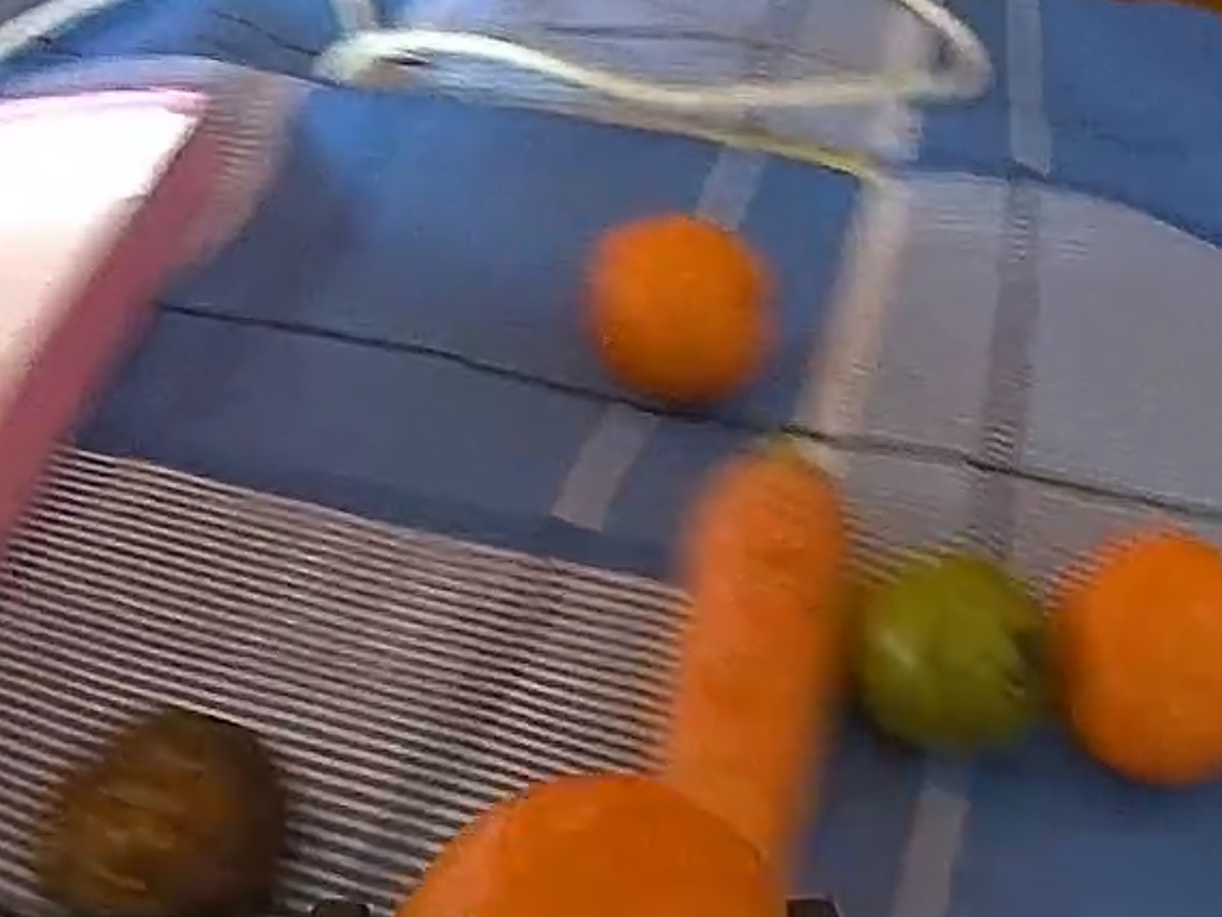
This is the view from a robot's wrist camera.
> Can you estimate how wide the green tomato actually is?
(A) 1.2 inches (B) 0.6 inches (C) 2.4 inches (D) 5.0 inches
A
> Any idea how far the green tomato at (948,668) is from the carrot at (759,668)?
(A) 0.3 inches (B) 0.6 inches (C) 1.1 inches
C
